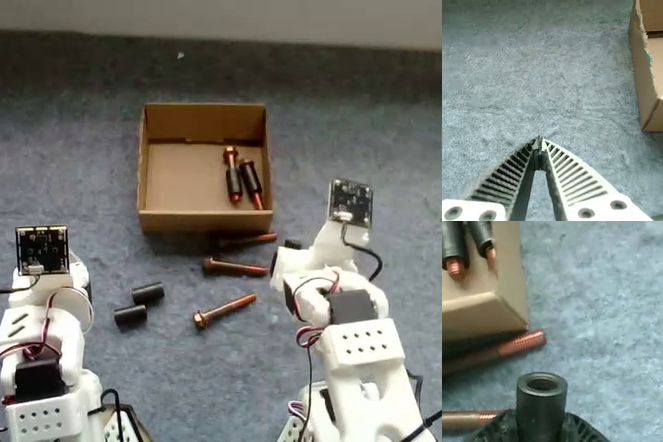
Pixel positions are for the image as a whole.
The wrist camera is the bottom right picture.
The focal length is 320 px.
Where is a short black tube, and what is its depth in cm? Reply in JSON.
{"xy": [541, 417], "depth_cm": 11.2}
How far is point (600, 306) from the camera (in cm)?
18.1
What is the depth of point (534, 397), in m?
0.110
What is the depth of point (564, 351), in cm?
18.1
